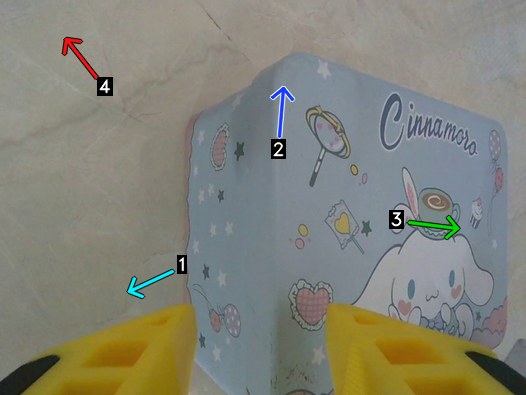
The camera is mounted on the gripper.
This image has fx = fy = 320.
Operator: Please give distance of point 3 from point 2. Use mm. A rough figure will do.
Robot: approx. 116 mm
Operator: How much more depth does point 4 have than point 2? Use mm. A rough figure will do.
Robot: approx. 33 mm
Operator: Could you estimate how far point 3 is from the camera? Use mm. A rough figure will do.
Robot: approx. 154 mm
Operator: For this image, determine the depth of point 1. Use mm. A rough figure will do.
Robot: approx. 141 mm
